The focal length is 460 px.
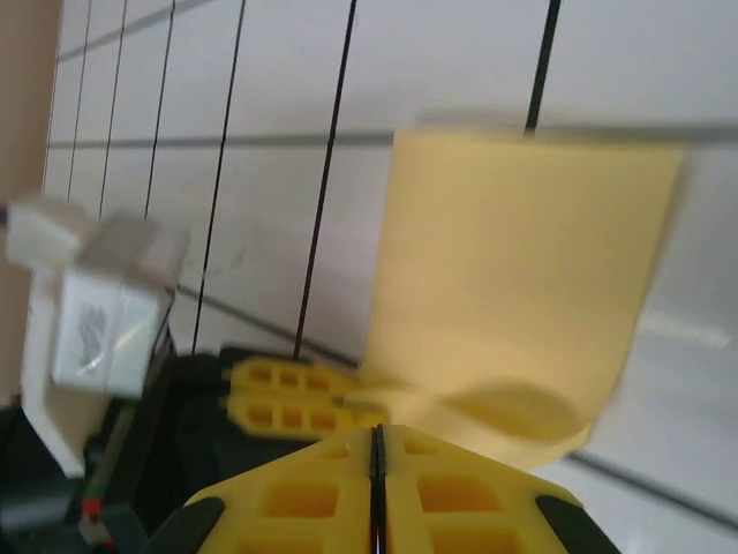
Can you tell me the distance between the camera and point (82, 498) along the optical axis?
0.133m

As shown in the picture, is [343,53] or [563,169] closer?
[563,169]

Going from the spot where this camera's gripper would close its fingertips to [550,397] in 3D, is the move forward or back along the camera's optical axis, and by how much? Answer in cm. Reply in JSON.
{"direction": "forward", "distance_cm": 5.5}

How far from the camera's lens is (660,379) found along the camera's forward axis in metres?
0.128

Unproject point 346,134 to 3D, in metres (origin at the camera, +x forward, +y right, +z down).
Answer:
(0.214, -0.010, -0.069)

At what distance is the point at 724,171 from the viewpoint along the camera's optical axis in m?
0.121

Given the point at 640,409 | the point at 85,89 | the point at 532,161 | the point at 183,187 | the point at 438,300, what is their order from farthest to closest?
the point at 85,89 > the point at 183,187 > the point at 438,300 > the point at 532,161 > the point at 640,409

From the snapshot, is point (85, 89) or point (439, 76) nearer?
point (439, 76)

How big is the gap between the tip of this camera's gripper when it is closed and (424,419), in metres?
0.089

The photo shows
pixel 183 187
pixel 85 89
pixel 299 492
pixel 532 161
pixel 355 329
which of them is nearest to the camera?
pixel 299 492

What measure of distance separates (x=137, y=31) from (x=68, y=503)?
386mm

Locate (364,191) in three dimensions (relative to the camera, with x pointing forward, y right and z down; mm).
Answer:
(205, -2, -41)

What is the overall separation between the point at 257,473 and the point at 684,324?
120 mm

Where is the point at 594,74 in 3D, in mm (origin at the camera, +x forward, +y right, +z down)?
(143, 72, -66)

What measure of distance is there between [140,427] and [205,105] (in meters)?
0.231

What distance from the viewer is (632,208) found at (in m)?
0.134

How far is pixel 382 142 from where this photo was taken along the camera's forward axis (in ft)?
0.655

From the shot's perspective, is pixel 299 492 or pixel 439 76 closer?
pixel 299 492

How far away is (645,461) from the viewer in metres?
0.130

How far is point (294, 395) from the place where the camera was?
0.174m

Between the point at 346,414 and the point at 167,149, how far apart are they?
0.261 m

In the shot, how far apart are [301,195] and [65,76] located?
0.460 metres

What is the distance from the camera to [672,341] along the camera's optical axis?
12.7 centimetres

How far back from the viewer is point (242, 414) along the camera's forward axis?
157mm

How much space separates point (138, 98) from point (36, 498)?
0.333 metres

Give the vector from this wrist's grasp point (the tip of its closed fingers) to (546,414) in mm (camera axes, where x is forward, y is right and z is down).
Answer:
(55, 56, 9)

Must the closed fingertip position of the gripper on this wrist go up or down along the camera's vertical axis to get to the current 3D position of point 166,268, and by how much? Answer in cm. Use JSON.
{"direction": "up", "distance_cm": 3.8}
